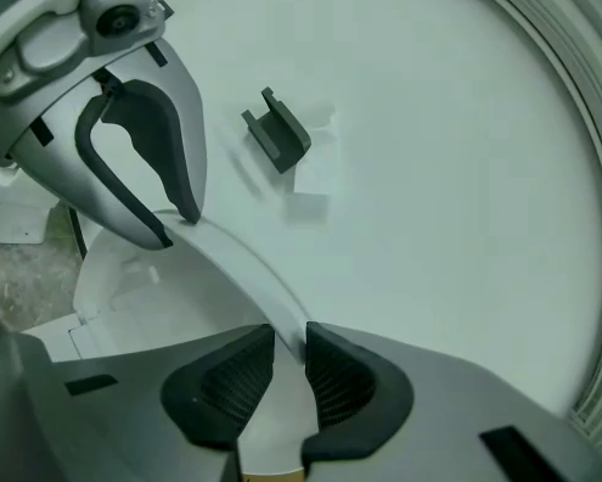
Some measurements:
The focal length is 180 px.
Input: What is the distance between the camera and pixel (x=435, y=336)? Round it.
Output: The depth is 44 cm.
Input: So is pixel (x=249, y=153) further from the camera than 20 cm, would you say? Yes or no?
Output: yes
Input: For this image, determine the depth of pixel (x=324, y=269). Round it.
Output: Close to 46 cm.
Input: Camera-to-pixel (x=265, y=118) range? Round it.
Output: Approximately 43 cm.
